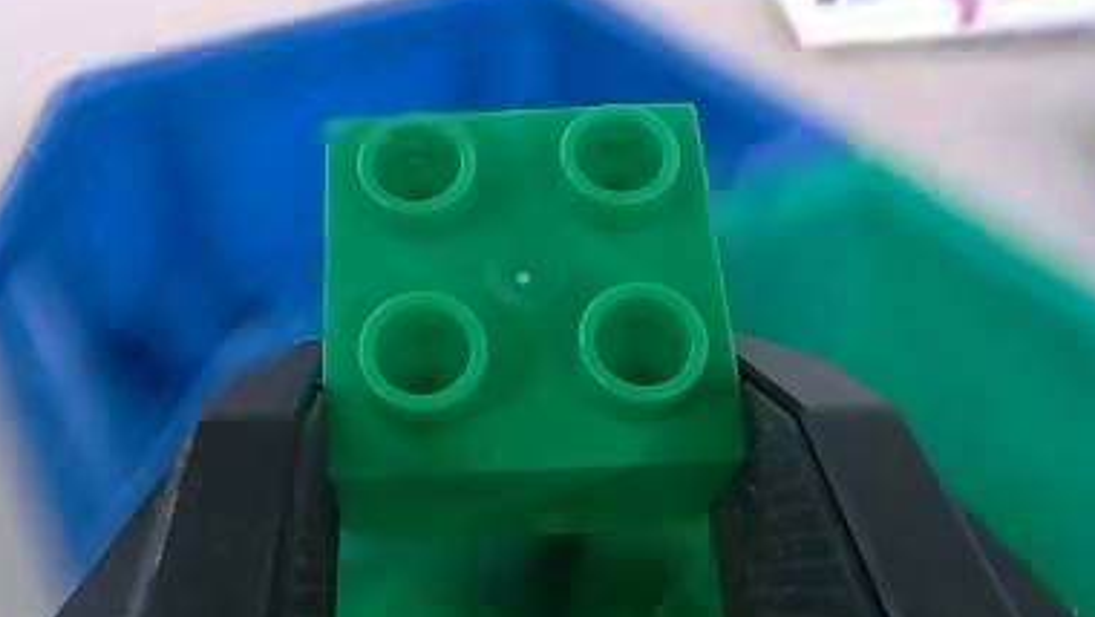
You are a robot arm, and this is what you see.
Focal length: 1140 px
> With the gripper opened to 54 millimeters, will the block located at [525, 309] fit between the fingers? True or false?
True
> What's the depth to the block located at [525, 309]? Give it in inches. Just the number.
3.6
